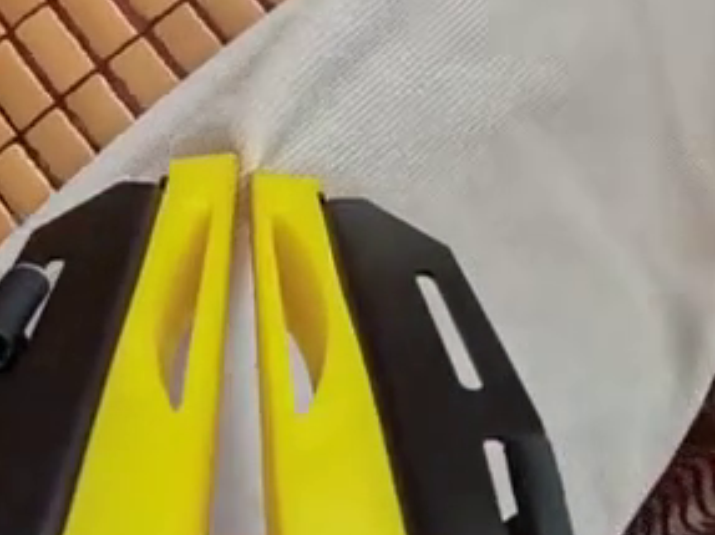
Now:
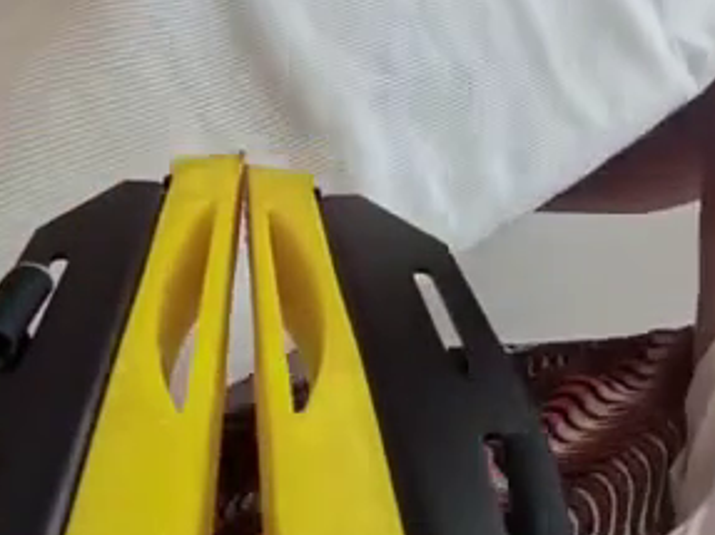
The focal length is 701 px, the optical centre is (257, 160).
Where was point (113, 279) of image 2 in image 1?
on the gripper
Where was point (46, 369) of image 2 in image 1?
on the gripper
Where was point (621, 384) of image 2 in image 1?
out of view
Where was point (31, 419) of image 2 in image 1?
on the gripper
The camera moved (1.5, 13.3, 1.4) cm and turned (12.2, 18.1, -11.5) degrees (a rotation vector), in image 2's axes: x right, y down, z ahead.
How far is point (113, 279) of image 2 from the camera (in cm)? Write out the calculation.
In image 1: it moves with the camera, so can't triangulate
Estimated depth ≈ 9.3 cm
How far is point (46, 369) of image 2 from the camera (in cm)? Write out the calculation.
In image 1: it moves with the camera, so can't triangulate
Estimated depth ≈ 8.0 cm
